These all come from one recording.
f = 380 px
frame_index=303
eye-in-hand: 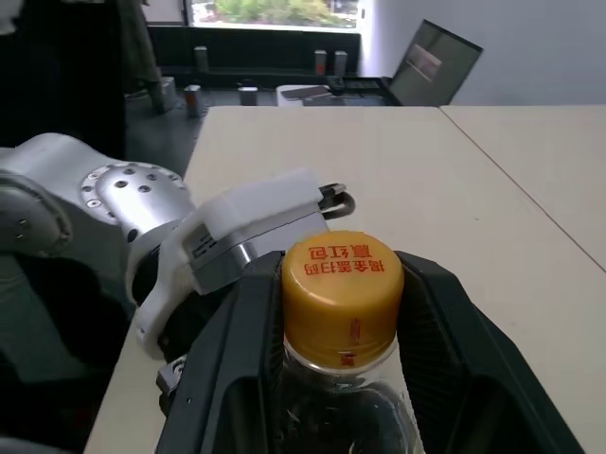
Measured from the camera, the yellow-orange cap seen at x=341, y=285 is 8 cm away.
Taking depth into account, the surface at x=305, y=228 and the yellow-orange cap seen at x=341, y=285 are 4 cm apart.
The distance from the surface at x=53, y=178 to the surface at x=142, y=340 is 11 cm.
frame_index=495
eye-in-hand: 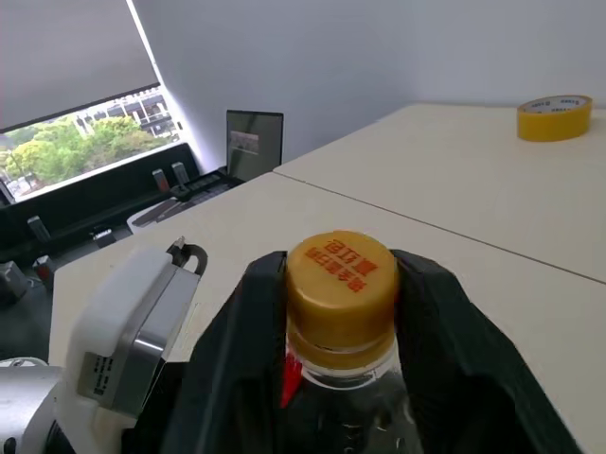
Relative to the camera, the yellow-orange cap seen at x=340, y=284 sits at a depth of 8 cm.
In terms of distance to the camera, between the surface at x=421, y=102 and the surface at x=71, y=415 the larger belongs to the surface at x=421, y=102.
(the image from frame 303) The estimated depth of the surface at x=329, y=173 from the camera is 45 cm.
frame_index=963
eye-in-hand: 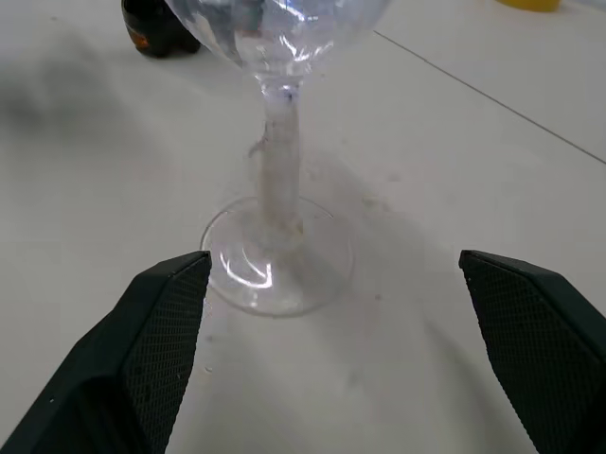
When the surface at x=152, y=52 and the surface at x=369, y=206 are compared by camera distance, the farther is the surface at x=152, y=52.
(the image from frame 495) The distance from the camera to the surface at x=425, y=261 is 9 cm.
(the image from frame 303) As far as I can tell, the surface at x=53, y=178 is 21 cm from the camera.
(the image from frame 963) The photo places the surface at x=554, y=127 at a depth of 27 cm.
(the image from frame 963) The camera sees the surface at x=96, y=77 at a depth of 27 cm.
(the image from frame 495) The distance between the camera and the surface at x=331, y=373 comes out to 9 cm.
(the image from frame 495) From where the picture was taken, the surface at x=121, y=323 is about 9 cm away.
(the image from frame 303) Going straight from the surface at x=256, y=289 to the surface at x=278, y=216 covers 5 cm.
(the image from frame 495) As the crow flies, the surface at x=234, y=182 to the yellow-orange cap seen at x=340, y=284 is 90 cm.
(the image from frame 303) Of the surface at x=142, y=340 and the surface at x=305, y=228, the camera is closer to the surface at x=305, y=228.
